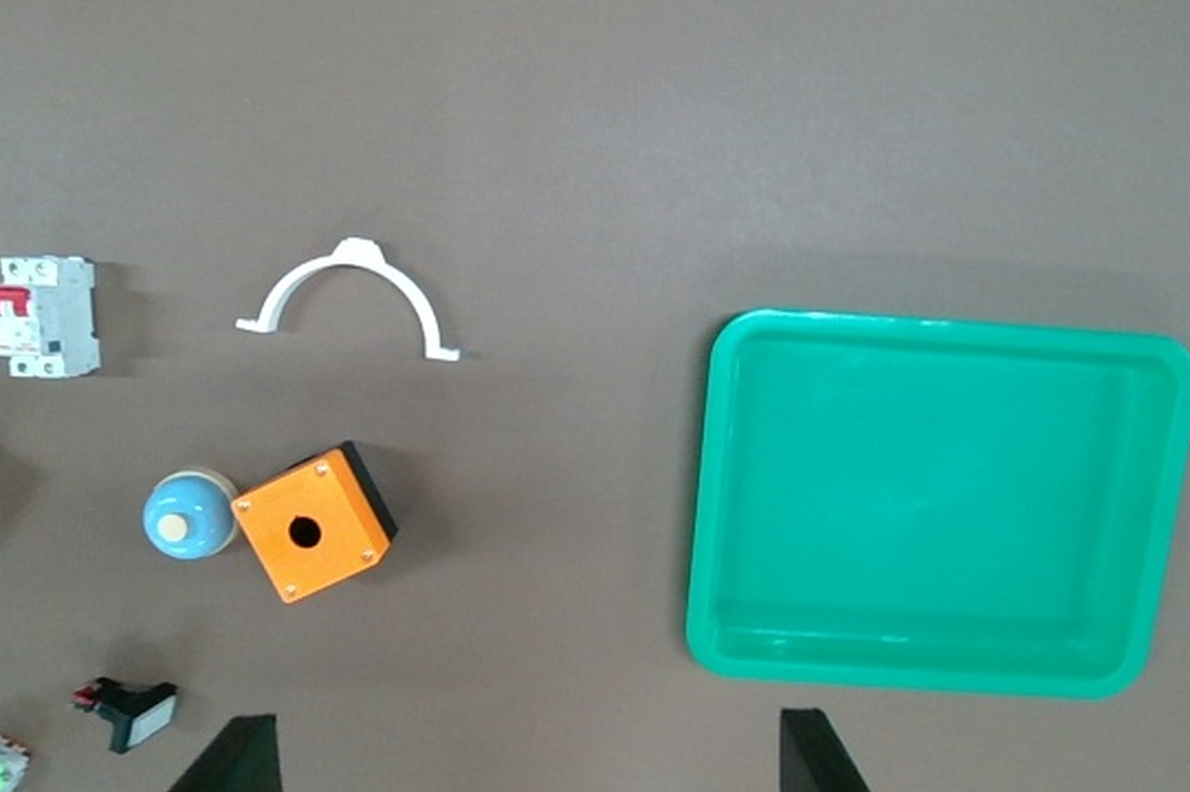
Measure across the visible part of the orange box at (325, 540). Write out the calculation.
True size ≈ 7.8 cm
Opposite edges: (291, 472), (344, 578)
Size in the image = √((344 - 291)² + (578 - 472)²) = 119 px
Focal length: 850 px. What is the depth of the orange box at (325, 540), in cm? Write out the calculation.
Distance = focal length · true size / size in the image = 850 · 7.8 / 119 = 55.7 cm
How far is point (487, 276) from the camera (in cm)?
58.5
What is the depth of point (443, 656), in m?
0.638
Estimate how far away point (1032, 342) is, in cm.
56.5
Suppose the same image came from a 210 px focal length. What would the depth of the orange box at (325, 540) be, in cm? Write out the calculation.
Distance = focal length · true size / size in the image = 210 · 7.8 / 119 = 13.8 cm
